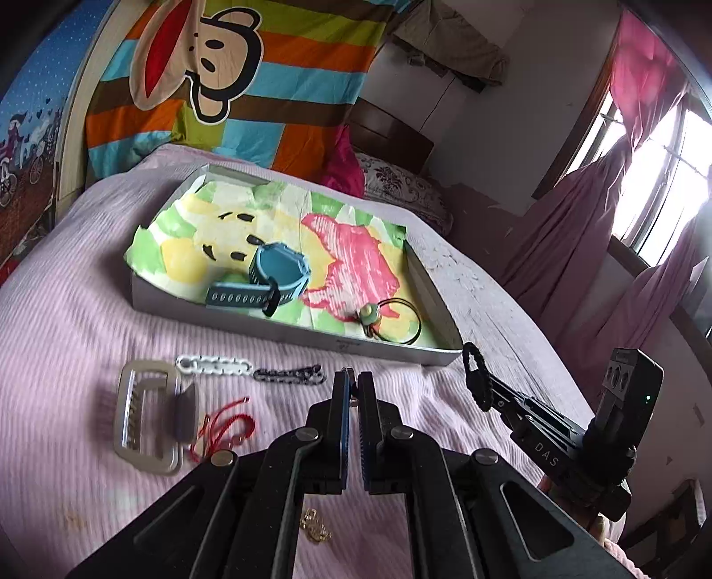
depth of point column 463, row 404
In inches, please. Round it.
11
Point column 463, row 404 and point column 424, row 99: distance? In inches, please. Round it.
71
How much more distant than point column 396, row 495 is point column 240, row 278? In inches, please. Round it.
3
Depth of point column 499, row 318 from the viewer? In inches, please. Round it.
17
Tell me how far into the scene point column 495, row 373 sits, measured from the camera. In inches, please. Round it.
13
